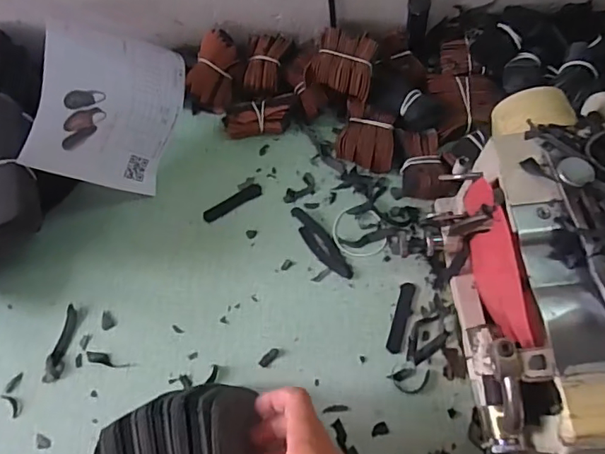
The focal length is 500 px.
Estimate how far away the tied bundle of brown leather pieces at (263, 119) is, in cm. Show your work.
Edges: (222, 119), (296, 103)
Actual size ≈ 8.6 cm
Size in pixels = √((296 − 222)² + (119 − 103)²) = 76 px
Depth = focal length × actual size ÷ size in pixels = 500 × 8.6 ÷ 76 = 56.6 cm
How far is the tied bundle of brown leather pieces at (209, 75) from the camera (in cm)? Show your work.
Edges: (219, 28), (205, 111)
Actual size ≈ 9.5 cm
Size in pixels = √((219 − 205)² + (111 − 28)²) = 84 px
Depth = focal length × actual size ÷ size in pixels = 500 × 9.5 ÷ 84 = 56.5 cm
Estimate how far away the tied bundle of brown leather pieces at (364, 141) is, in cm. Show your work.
Edges: (378, 112), (361, 168)
Actual size ≈ 6.4 cm
Size in pixels = √((378 − 361)² + (168 − 112)²) = 59 px
Depth = focal length × actual size ÷ size in pixels = 500 × 6.4 ÷ 59 = 54.2 cm
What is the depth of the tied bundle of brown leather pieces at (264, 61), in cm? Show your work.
Edges: (274, 34), (255, 96)
Actual size ≈ 7.4 cm
Size in pixels = √((274 − 255)² + (96 − 34)²) = 65 px
Depth = focal length × actual size ÷ size in pixels = 500 × 7.4 ÷ 65 = 56.9 cm
